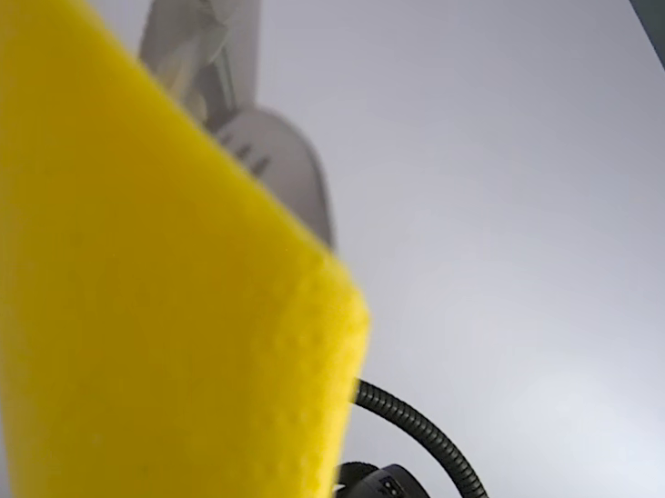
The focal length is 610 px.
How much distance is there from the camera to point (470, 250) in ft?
2.505

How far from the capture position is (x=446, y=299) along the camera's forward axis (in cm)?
75.1

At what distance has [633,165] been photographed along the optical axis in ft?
2.699

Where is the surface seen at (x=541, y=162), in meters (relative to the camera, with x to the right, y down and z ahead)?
(0.222, -0.088, 0.795)

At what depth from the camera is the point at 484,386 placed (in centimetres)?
75.3

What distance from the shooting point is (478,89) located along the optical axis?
2.571 feet

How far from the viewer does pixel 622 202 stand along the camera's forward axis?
2.674ft

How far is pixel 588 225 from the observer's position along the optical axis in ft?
2.631

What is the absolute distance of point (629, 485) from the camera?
786 millimetres

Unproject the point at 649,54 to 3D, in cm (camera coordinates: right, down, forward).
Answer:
(34.2, -20.3, 84.0)

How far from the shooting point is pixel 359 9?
757mm
